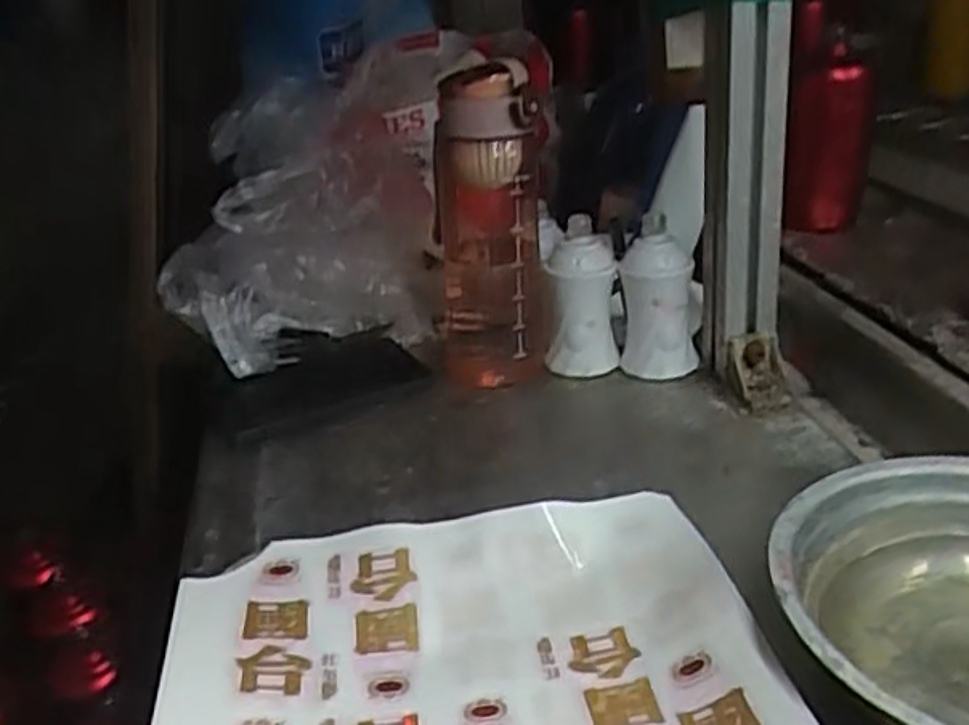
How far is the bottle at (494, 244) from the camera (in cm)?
68.6
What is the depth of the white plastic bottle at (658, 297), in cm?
69.4
